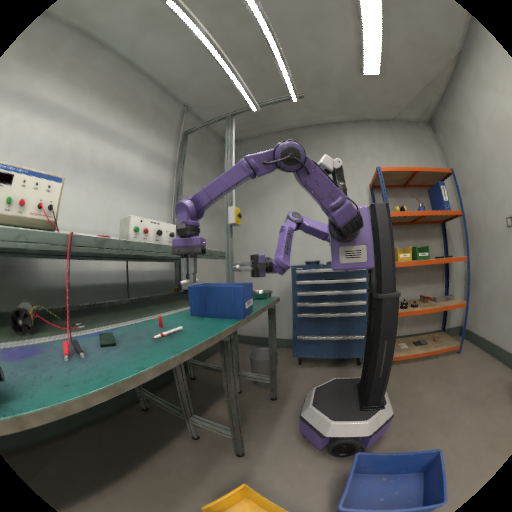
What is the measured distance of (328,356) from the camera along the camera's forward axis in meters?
1.48

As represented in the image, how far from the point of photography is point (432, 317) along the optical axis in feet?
4.81

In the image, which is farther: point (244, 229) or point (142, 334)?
point (244, 229)

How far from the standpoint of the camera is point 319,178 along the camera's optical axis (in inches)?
20.09

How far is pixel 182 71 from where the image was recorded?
1124 mm

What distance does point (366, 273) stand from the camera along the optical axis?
1406 millimetres

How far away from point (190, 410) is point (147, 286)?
36.01 inches

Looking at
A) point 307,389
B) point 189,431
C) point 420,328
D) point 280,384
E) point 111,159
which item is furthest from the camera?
point 420,328

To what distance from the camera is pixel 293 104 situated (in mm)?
1706

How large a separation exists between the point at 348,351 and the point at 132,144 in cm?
243.9

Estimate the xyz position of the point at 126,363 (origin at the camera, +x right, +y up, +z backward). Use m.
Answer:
(-0.265, -0.220, -0.295)

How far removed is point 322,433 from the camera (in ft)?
1.93

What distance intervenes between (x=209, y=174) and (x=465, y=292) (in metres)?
3.37

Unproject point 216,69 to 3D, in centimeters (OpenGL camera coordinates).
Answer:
(-36.0, 170.2, -117.4)

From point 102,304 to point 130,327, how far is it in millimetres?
484

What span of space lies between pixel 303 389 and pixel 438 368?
123.2 cm

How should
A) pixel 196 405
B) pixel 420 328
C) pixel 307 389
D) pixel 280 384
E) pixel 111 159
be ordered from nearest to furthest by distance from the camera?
pixel 111 159 < pixel 196 405 < pixel 307 389 < pixel 280 384 < pixel 420 328

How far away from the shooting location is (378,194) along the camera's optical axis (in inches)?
69.77

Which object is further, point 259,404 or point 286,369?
point 286,369

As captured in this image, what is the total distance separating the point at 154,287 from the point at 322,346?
1.47 m

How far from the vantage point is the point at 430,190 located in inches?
55.24

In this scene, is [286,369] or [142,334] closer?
[142,334]

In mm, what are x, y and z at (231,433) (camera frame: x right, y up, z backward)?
(-111, -808, -623)
